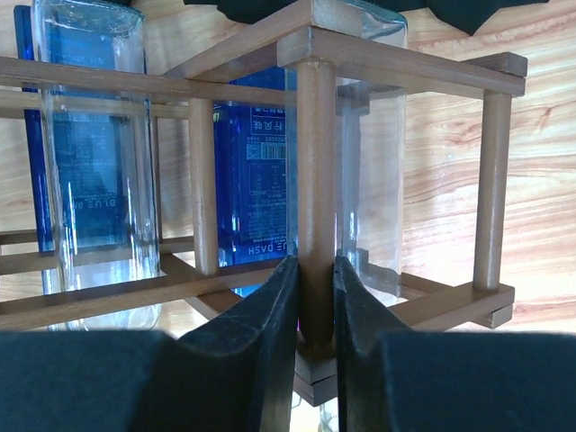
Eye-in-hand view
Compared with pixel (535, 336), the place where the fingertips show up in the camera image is higher.
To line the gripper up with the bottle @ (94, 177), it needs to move 0.130 m left.
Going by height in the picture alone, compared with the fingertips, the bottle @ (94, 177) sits higher.
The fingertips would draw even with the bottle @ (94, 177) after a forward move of 0.075 m.
